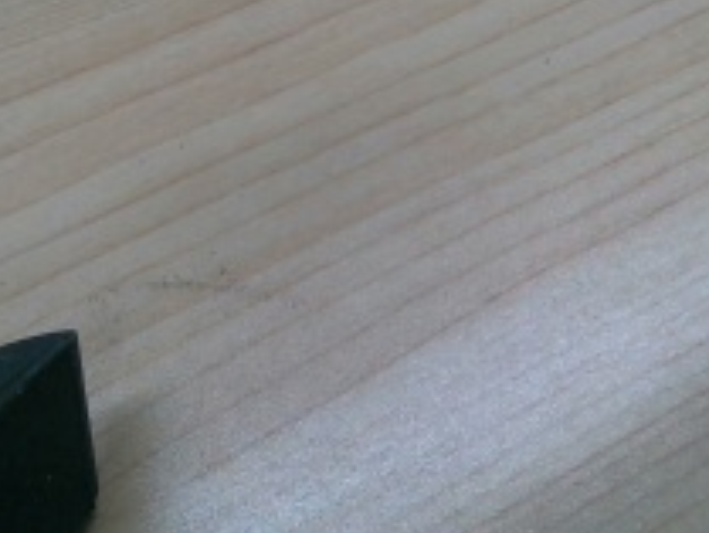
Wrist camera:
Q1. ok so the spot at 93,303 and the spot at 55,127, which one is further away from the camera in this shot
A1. The spot at 55,127.

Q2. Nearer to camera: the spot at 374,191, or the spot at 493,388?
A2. The spot at 493,388.

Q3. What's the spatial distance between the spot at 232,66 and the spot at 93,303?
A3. Approx. 6.3 centimeters.

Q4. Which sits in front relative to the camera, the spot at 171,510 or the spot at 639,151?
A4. The spot at 171,510.

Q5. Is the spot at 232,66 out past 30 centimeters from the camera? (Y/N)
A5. N.

